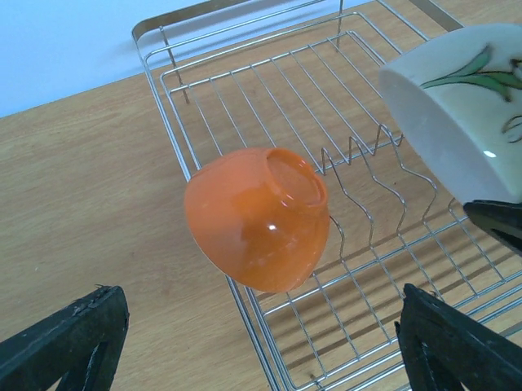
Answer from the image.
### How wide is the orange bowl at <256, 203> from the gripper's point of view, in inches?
About 3.8 inches.

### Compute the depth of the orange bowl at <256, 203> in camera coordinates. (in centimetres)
About 19.7 centimetres.

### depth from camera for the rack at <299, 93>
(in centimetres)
About 43.4 centimetres.

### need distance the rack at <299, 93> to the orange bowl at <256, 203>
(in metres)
About 0.282 metres.

